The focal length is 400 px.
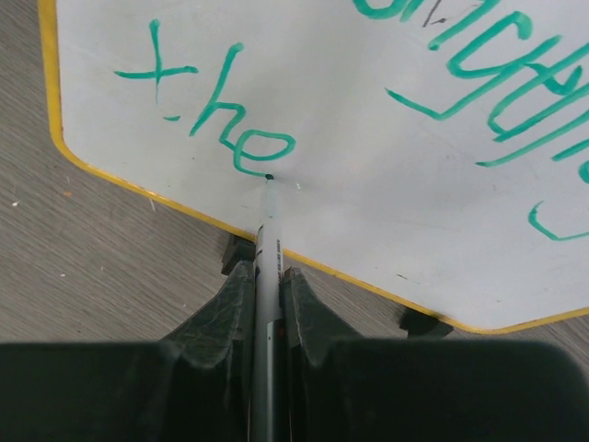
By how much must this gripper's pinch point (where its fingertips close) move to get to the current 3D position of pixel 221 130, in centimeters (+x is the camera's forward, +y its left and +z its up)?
(0.6, 2.0, 5.5)

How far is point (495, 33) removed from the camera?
106 mm

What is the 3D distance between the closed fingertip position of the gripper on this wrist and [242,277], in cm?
2.6

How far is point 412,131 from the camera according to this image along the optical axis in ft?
0.45

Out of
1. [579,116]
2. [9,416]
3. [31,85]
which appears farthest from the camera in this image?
[31,85]

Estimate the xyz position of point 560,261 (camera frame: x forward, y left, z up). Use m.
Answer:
(0.181, -0.119, -0.018)

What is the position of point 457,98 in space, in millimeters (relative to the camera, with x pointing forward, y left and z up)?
(124, -50, 37)

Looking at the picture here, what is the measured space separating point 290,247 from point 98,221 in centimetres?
11.7

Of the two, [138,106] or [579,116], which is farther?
[138,106]

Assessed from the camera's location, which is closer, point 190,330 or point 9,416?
point 9,416

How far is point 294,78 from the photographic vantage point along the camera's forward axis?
0.13 metres

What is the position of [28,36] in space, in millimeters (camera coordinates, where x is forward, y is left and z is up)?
(208, 144, 100)

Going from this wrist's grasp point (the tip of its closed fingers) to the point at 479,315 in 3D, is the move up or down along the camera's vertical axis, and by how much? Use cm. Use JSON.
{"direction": "down", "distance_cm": 3.7}

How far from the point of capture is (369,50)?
0.12m

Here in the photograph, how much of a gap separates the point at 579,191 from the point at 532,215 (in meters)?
0.02

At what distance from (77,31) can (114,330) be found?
7.34 inches

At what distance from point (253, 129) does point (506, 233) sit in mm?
116

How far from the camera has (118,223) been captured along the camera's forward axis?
0.780 feet

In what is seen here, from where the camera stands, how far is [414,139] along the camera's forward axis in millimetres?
141

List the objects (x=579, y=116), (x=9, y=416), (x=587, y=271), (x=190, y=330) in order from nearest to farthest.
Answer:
1. (x=9, y=416)
2. (x=190, y=330)
3. (x=579, y=116)
4. (x=587, y=271)

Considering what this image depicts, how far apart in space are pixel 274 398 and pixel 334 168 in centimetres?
9.7

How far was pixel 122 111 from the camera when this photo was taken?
155 mm

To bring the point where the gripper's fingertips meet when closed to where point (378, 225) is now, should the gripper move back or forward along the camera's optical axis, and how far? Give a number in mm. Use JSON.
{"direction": "forward", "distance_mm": 40}

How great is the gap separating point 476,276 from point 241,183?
12.8 centimetres

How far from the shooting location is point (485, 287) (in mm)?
214

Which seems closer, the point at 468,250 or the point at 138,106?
the point at 138,106

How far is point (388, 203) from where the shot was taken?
17.4 cm
